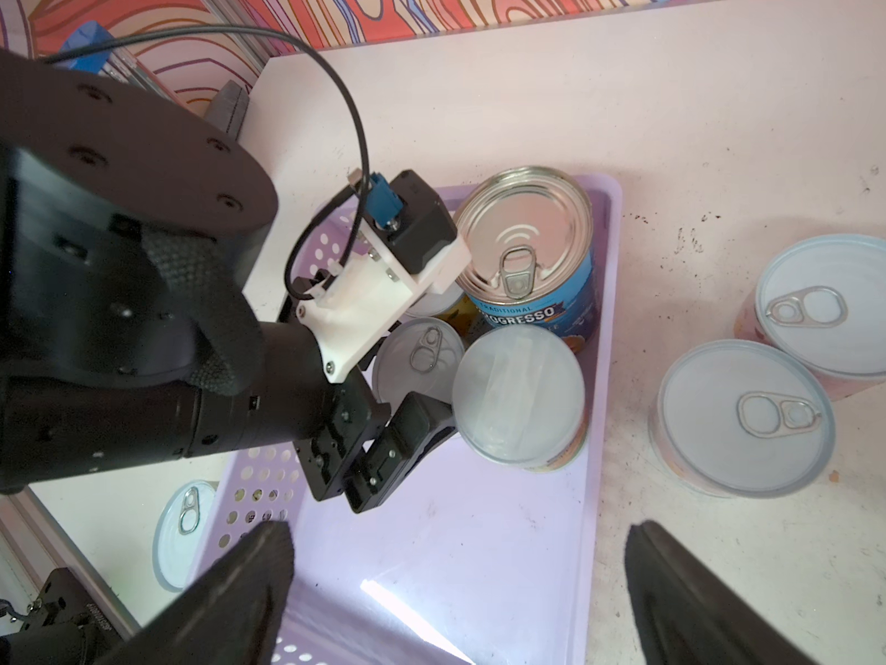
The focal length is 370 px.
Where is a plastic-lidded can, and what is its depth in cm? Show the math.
Pixel: (518, 394)
Edge pixels: (452, 397), (585, 397)
Span in the image = 585 - 452 = 133 px
True span ~ 7.7 cm
Depth = focal length * true span / span in the image = 370 * 7.7 / 133 = 21.4 cm
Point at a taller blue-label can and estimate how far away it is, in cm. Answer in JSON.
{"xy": [532, 253], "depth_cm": 21.2}
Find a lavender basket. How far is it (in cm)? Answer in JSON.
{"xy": [469, 547], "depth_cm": 27.3}
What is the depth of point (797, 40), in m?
0.321
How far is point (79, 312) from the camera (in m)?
0.099
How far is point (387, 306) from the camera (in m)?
0.180
